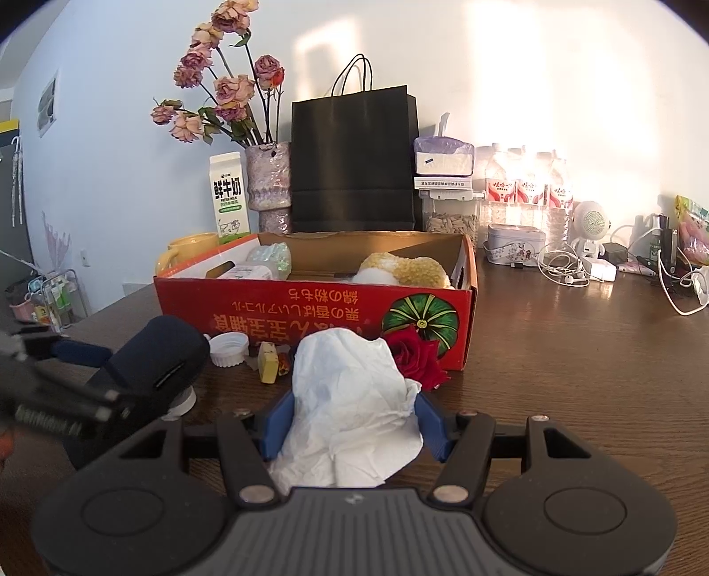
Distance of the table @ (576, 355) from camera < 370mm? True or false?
true

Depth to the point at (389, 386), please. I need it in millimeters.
144

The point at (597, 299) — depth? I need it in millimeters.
377

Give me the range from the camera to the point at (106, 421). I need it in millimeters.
124

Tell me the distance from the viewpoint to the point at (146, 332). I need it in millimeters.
217

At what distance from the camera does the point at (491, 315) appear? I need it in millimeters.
351

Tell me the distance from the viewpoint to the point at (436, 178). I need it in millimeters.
494

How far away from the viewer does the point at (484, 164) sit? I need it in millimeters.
571

